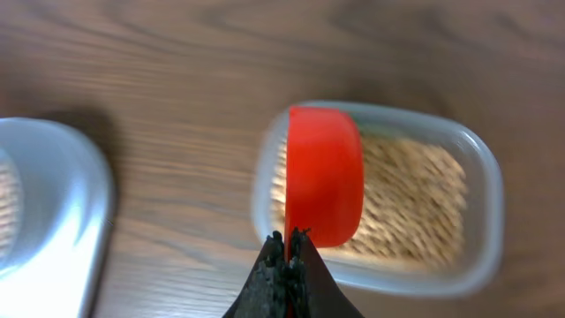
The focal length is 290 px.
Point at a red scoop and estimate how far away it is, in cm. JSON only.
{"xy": [321, 172], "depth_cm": 10.6}
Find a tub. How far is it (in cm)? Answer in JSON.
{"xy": [484, 191], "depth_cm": 19.6}
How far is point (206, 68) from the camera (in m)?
0.287
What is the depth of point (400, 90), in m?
0.279
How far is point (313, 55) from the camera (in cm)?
28.8
